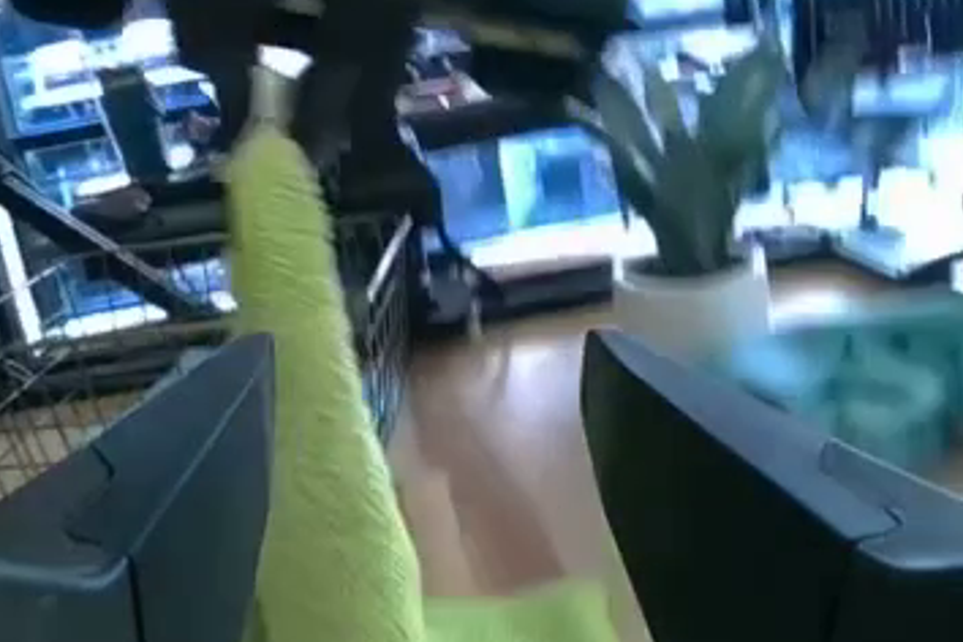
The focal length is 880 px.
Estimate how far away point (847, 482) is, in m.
0.066
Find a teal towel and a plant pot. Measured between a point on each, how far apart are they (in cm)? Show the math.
Teal towel: at (923, 368), depth: about 47.4 cm
Plant pot: at (686, 314), depth: about 56.9 cm
Difference in the image plane: about 9.5 cm
Depth difference = 56.9 - 47.4 = 9.5 cm
Distance = sqrt(difference in the image plane^2 + depth difference^2) = sqrt(9.5^2 + 9.5^2) = 13.4 cm
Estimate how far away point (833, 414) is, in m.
0.454
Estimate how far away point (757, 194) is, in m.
0.586
